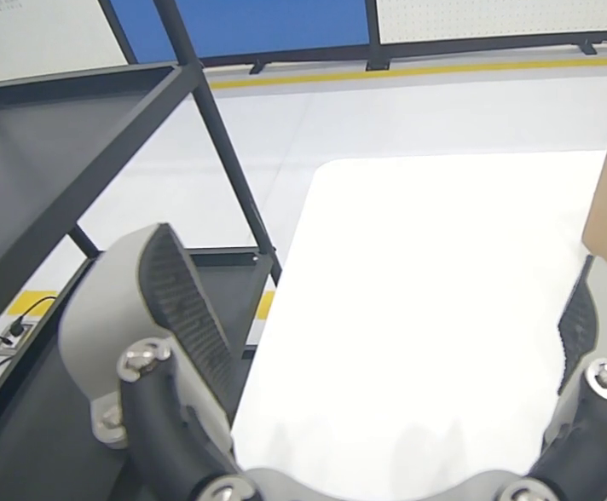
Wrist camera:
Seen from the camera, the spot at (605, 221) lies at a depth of 29.2 cm.
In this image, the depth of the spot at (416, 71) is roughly 213.2 cm.
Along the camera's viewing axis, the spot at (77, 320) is 9.6 cm out.
